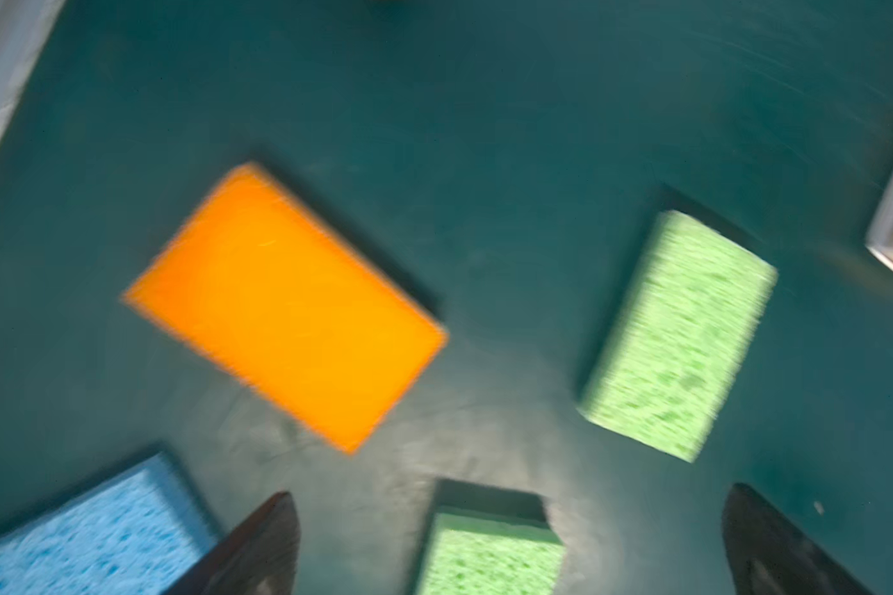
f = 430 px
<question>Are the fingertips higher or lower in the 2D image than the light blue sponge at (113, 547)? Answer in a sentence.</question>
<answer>The fingertips are higher in the 2D image.</answer>
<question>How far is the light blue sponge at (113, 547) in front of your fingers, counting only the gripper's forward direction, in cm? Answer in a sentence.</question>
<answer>Along the tool axis, the light blue sponge at (113, 547) sits beyond the tool tip by 5.4 centimetres.</answer>
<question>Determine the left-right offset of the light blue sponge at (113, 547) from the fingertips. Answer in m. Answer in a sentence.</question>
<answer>To line the gripper up with the light blue sponge at (113, 547), it needs to move 0.169 metres left.</answer>
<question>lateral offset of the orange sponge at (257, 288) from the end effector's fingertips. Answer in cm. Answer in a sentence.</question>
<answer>The left/right displacement of the orange sponge at (257, 288) relative to the tool tip is 10.9 centimetres left.</answer>
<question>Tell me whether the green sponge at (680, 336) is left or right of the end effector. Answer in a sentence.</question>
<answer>With the gripper as reference, the green sponge at (680, 336) sits to the right.</answer>
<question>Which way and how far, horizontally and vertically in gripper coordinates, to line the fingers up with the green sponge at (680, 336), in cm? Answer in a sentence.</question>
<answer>To line the gripper up with the green sponge at (680, 336) in its own frame, it should move 9.7 centimetres right and 5.5 centimetres down.</answer>
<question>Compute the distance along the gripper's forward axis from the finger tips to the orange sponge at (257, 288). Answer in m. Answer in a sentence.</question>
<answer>For the fingertips to be even with the orange sponge at (257, 288), the arm must advance 0.105 metres.</answer>
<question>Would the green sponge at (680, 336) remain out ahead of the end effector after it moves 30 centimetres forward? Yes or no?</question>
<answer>No</answer>
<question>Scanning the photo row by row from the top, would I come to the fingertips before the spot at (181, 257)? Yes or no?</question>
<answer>No.</answer>
